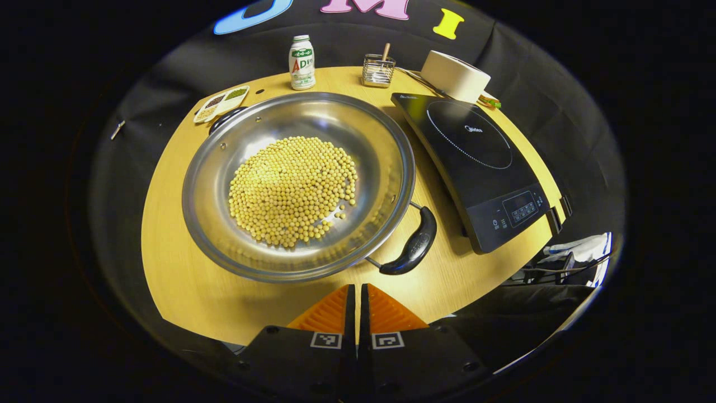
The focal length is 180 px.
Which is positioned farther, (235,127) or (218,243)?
(235,127)

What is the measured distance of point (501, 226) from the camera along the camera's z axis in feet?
0.626

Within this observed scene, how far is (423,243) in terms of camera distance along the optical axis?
0.152 meters

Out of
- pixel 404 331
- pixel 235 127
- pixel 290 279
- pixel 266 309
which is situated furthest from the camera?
pixel 235 127

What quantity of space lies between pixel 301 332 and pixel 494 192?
0.293 meters

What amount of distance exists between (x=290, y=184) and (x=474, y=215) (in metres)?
0.247

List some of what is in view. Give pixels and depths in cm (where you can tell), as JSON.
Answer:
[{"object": "wooden table", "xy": [184, 280]}, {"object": "black induction cooktop", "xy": [475, 162], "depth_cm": 23.1}, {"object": "white toaster", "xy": [456, 75]}, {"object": "wide steel pot", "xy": [391, 168], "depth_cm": 20.6}, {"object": "small divided dish", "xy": [221, 103]}, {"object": "stick", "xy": [386, 51]}]

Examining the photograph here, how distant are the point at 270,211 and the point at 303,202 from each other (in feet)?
0.149

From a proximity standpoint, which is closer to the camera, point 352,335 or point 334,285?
point 352,335

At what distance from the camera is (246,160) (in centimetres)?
22.7

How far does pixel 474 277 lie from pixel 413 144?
0.278 m

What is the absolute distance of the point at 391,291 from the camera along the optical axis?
19.6 cm

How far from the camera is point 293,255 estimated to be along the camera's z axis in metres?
0.191

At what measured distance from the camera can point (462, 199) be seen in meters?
0.203

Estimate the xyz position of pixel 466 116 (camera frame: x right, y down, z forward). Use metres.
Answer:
(0.234, -0.217, 0.285)

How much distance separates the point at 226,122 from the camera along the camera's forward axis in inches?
6.99

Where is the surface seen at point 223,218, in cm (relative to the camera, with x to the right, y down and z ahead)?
(-17.2, 1.8, 18.4)

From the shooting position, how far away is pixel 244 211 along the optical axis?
0.661ft
